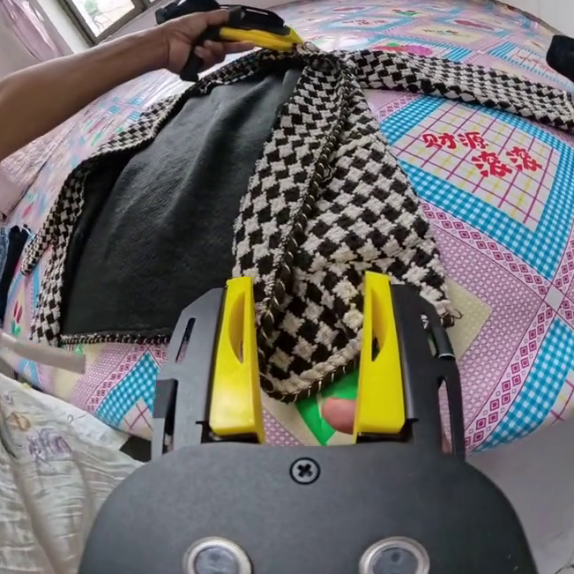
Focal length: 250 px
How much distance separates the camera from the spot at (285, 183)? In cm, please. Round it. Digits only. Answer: 23
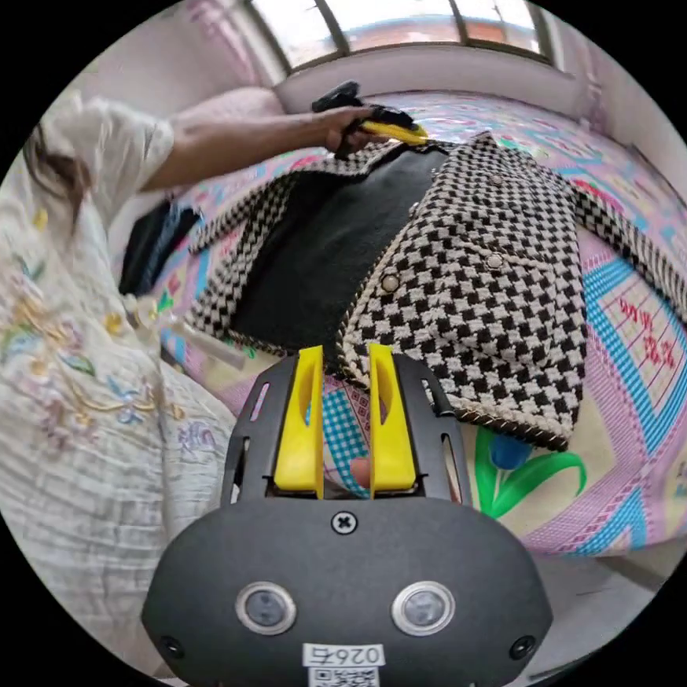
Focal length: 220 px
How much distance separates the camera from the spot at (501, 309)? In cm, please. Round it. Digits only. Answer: 20
